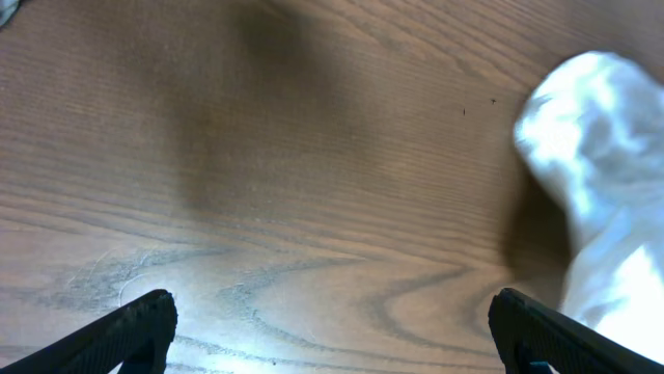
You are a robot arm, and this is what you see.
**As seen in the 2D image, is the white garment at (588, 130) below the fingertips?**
No.

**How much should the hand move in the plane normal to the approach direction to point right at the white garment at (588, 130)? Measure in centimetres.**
27.2 centimeters to the right / 3.0 centimeters down.

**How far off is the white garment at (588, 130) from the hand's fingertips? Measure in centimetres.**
38.9 centimeters.

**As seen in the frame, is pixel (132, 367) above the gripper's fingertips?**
No.

